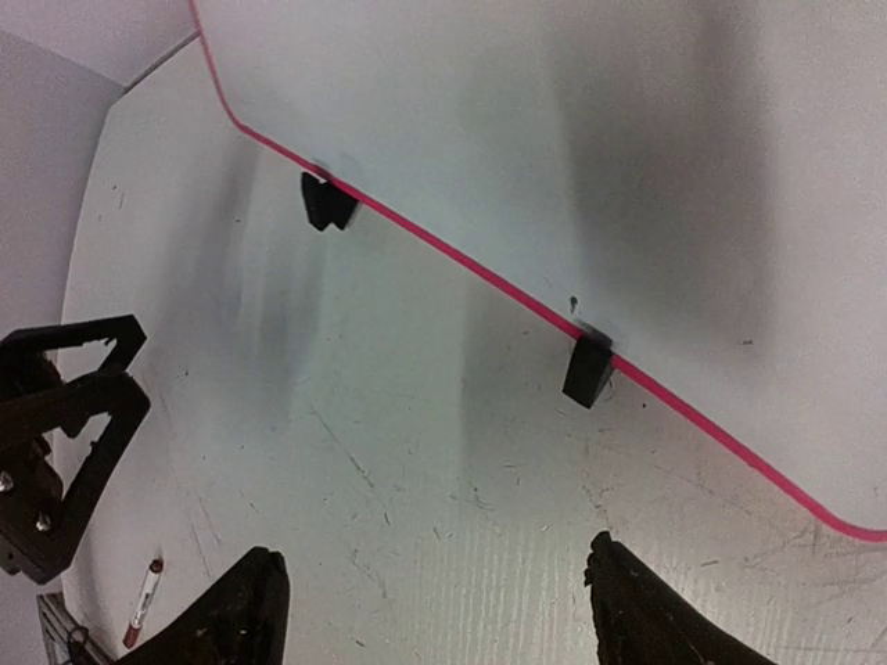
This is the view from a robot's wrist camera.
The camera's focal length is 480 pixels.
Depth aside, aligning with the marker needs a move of 9.1 inches left and 8.9 inches down.
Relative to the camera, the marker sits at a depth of 12.4 inches.
